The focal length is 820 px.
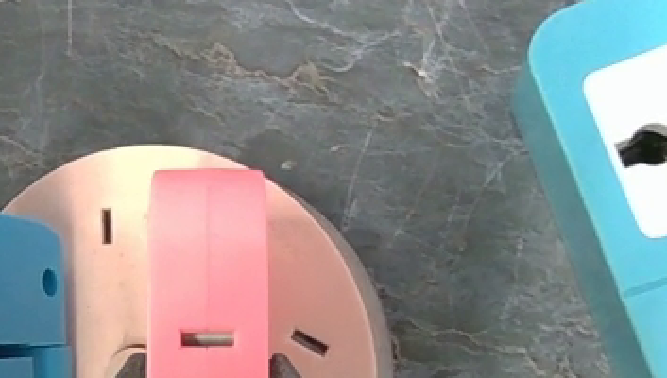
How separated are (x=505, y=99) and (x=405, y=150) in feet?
0.08

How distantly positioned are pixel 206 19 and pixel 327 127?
0.04 meters

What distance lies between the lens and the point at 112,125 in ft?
0.69

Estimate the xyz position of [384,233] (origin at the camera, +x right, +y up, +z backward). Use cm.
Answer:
(1.1, -1.1, -19.6)

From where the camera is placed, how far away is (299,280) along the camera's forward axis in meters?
0.17

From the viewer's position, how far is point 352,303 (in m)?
0.17

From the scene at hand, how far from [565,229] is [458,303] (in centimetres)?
2.8

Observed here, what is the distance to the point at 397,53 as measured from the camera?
0.670ft

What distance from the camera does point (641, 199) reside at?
0.16 metres

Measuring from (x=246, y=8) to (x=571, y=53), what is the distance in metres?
0.08

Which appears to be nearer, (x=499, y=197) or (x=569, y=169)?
(x=569, y=169)

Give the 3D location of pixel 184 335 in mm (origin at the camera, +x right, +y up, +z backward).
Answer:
(-21, -20, -111)

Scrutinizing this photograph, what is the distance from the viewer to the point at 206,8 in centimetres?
21.3

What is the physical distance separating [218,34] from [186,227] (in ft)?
0.35

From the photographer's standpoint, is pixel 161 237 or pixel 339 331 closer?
pixel 161 237

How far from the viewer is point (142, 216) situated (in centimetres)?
17.0

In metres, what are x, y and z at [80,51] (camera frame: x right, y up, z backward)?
(-0.068, 0.036, -0.215)

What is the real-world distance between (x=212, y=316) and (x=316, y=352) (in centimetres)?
6.1

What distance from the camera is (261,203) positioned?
0.12m

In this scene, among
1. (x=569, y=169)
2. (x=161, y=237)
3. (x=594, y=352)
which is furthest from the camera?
(x=594, y=352)

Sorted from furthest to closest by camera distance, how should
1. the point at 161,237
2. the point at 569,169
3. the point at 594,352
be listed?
1. the point at 594,352
2. the point at 569,169
3. the point at 161,237

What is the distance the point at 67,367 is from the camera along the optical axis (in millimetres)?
162

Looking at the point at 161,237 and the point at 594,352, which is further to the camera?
the point at 594,352
